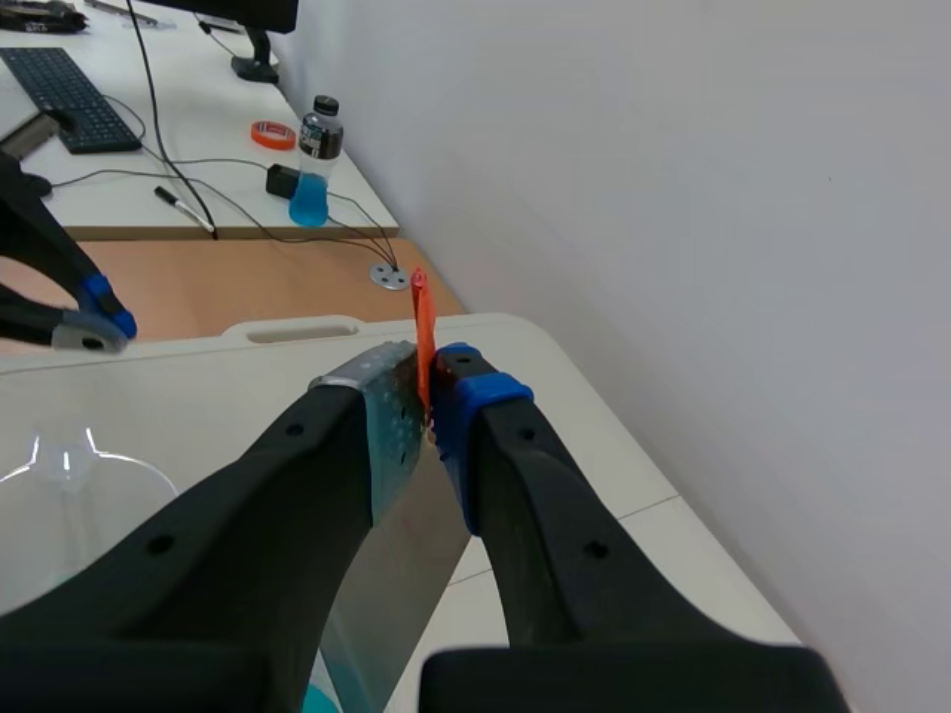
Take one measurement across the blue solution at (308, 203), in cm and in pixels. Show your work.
Actual size ≈ 9.1 cm
Opposite edges: (308, 173), (308, 226)
Size in pixels = 226 - 173 = 53 px
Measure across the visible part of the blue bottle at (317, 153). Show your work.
Actual size ≈ 22.1 cm
Opposite edges: (306, 226), (327, 97)
Size in pixels = √((327 - 306)² + (226 - 97)²) = 131 px
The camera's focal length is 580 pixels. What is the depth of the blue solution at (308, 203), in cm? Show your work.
Distance from the camera = focal length · actual size / size in pixels = 580 · 9.1 / 53 = 99.6 cm
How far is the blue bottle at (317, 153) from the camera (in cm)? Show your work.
Distance from the camera = focal length · actual size / size in pixels = 580 · 22.1 / 131 = 97.8 cm
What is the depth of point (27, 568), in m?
0.324
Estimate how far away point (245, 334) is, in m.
0.516
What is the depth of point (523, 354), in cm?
62.1
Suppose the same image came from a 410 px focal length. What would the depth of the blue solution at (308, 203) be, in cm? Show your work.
Distance from the camera = focal length · actual size / size in pixels = 410 · 9.1 / 53 = 70.4 cm
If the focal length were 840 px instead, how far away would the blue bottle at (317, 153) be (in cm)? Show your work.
Distance from the camera = focal length · actual size / size in pixels = 840 · 22.1 / 131 = 141.7 cm
